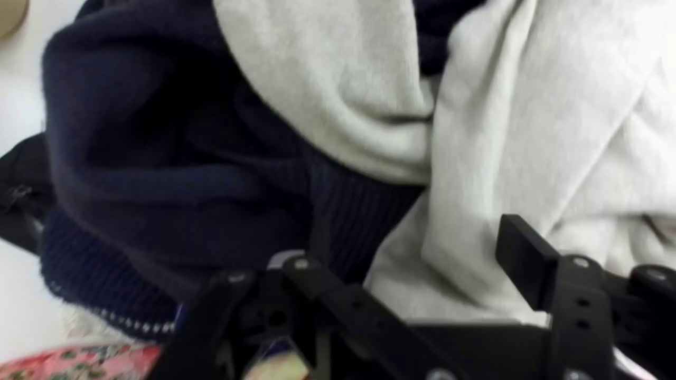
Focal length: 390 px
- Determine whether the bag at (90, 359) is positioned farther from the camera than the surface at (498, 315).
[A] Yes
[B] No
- [A] Yes
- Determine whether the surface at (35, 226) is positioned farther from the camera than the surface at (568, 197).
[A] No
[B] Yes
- [B] Yes
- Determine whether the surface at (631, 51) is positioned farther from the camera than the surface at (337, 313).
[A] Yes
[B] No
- [A] Yes
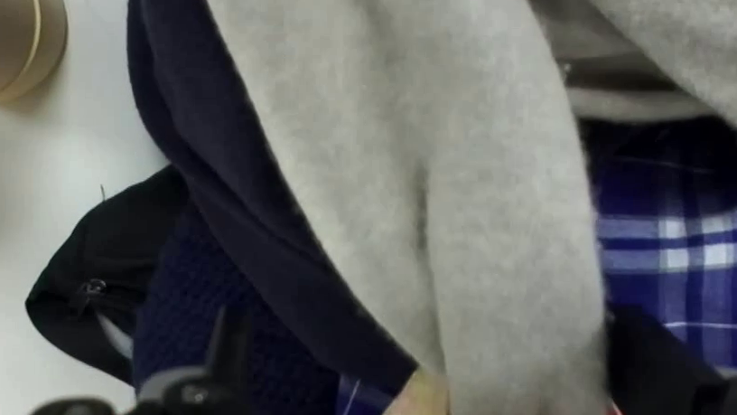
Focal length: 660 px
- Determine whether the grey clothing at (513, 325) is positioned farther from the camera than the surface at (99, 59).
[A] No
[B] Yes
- [A] No
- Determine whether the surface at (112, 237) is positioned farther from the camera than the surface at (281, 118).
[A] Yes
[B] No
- [A] Yes
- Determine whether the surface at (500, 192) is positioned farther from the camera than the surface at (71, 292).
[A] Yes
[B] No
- [B] No
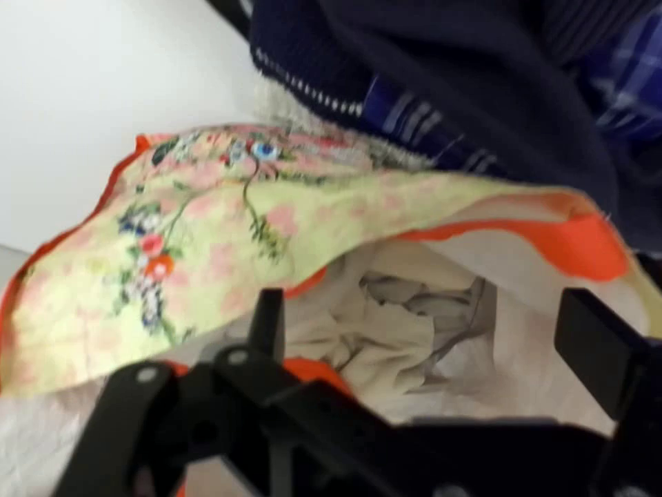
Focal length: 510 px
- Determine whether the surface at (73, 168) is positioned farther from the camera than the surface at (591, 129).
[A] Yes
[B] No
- [A] Yes
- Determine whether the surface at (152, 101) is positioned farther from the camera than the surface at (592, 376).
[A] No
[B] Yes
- [B] Yes
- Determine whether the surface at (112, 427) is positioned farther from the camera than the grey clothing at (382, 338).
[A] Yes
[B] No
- [B] No
